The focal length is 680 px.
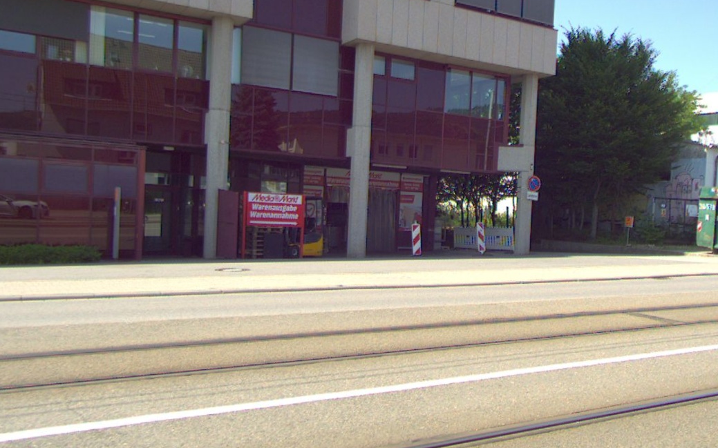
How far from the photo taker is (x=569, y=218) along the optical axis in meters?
32.8

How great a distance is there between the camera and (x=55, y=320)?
7114 mm

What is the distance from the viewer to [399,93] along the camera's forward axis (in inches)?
983

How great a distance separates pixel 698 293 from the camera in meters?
10.9

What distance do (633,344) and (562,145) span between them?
24.1 metres

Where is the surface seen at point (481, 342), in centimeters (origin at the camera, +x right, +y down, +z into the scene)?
(118, 111, 653)

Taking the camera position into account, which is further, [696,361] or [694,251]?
[694,251]

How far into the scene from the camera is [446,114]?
85.0ft

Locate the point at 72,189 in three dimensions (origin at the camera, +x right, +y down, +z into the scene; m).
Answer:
(-7.51, -0.87, 18.12)

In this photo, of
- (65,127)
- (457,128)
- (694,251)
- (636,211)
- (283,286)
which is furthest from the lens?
(636,211)

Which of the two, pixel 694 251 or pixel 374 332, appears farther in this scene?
pixel 694 251

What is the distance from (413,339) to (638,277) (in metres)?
9.78

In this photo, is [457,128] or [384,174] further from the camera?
[384,174]

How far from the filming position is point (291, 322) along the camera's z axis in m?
7.37

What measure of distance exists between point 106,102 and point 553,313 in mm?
15915

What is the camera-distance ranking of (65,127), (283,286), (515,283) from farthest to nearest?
1. (65,127)
2. (515,283)
3. (283,286)

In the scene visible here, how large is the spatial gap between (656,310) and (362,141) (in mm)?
15365

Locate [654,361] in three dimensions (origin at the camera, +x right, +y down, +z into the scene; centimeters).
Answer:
(266, 119, 604)

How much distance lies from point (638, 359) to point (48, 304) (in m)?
7.38

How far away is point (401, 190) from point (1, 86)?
1690cm

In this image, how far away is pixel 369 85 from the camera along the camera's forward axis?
2442 centimetres

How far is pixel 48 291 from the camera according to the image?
10516 mm

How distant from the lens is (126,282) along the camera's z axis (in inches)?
454
